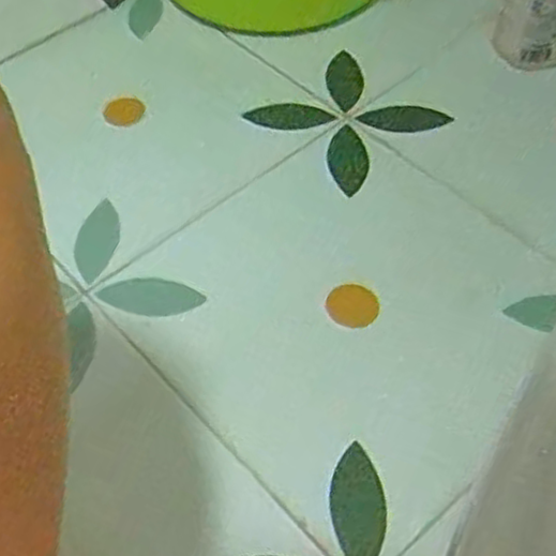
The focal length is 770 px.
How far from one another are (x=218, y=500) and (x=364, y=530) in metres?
0.097

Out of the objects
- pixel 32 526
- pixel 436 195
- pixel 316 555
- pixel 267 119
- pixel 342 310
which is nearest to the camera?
pixel 32 526

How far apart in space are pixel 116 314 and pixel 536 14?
0.467m

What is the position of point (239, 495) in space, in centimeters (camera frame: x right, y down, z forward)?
(-2.6, 14.6, 51.9)

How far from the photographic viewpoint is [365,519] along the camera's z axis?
0.511 meters

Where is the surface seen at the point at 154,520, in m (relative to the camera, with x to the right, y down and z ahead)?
(-0.081, 0.159, 0.503)

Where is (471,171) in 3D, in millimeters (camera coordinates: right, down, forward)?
(201, -111, 833)

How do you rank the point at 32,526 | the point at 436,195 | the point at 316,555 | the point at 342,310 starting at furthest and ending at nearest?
the point at 436,195
the point at 342,310
the point at 316,555
the point at 32,526

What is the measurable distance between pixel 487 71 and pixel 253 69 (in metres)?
0.232

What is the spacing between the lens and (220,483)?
522 millimetres

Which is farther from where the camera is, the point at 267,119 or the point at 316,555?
the point at 267,119

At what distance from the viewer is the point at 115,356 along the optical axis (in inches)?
22.63

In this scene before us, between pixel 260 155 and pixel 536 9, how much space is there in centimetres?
27.9

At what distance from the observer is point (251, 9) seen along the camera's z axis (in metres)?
0.982

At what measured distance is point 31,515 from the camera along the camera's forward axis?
0.866ft

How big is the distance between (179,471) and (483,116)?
49.5cm

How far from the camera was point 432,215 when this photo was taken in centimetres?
65.7

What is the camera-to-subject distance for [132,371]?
1.865 feet

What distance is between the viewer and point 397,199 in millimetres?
678

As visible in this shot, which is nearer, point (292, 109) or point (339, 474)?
point (339, 474)

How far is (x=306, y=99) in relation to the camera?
0.753 metres

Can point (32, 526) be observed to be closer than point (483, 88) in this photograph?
Yes

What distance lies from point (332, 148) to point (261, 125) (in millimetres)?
74
